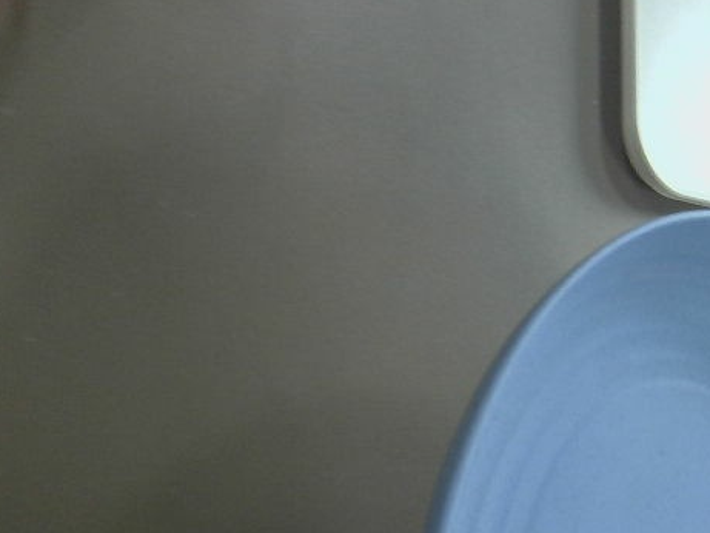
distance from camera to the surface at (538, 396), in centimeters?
18.9 centimeters.

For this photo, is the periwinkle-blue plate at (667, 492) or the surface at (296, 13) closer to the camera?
The periwinkle-blue plate at (667, 492).

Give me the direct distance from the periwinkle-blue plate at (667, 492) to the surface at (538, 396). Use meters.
0.060 meters.

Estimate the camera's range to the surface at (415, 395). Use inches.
10.5 inches.

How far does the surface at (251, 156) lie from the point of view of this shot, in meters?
0.245 meters.

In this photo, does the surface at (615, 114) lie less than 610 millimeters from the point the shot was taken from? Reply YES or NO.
YES.

